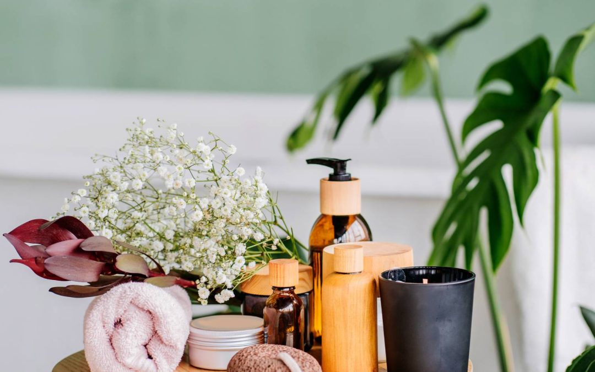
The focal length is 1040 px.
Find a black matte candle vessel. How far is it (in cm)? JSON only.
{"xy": [427, 318], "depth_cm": 84.5}
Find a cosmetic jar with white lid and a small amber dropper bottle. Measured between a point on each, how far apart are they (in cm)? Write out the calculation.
Cosmetic jar with white lid: at (222, 339), depth ≈ 91.7 cm
Small amber dropper bottle: at (284, 306), depth ≈ 91.6 cm
Difference across the image ≈ 6.2 cm
Depth difference = 91.7 − 91.6 = 0.1 cm
Total distance = √(difference across the image² + depth difference²) = √(6.2² + 0.1²) = 6.2 cm
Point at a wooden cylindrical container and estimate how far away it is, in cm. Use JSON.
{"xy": [349, 314], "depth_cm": 88.1}
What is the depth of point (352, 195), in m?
0.952
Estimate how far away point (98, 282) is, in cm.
90.2
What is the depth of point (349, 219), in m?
0.974
